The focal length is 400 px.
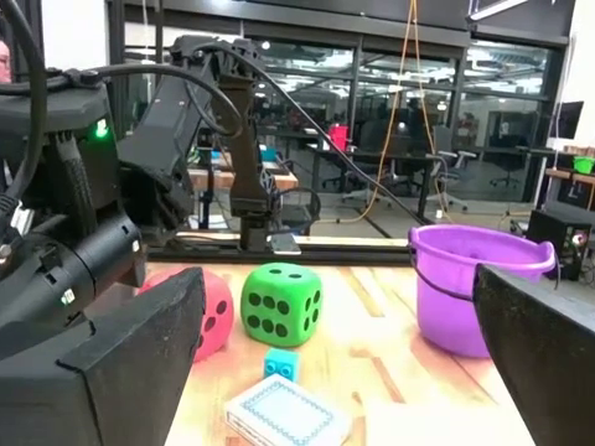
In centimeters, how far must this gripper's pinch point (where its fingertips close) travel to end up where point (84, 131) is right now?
18.8

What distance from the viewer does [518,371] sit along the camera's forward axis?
0.283 feet

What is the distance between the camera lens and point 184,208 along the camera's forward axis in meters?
0.322

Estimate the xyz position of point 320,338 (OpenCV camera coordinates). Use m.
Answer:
(0.029, 0.144, 0.504)

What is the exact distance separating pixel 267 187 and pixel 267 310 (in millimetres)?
280

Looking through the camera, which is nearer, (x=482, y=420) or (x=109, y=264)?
(x=109, y=264)

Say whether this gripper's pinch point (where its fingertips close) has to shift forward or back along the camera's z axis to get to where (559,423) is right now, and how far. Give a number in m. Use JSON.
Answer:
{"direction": "back", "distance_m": 0.034}

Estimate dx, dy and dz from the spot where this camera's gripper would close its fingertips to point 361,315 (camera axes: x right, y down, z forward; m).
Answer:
(0.078, 0.114, 0.466)

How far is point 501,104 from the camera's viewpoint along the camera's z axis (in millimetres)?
4801

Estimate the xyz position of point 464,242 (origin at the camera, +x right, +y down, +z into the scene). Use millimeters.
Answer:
(233, 27, 558)

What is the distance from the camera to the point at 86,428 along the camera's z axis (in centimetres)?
5.9

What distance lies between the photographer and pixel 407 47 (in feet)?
14.700

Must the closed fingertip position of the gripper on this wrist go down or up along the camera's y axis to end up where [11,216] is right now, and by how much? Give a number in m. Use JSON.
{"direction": "up", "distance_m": 0.021}

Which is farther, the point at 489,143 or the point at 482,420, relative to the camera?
the point at 489,143

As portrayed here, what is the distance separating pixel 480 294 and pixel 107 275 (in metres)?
0.224

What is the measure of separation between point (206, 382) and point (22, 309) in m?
0.243

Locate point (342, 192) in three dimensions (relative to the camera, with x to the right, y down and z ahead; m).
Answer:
(0.539, -0.360, 4.786)

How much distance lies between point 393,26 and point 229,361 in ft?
15.623

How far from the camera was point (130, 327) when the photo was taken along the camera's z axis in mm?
72

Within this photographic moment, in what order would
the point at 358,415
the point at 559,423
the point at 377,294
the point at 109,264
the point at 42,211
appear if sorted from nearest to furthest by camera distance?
the point at 559,423 → the point at 42,211 → the point at 109,264 → the point at 358,415 → the point at 377,294

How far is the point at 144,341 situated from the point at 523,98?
5685 millimetres

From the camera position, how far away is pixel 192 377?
41.7 centimetres

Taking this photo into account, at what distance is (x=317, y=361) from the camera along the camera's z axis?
45.9cm

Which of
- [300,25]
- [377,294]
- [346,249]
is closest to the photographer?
[377,294]

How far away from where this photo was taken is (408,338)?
518 mm

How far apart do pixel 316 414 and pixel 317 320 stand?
0.173 meters

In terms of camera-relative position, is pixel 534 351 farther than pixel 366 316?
No
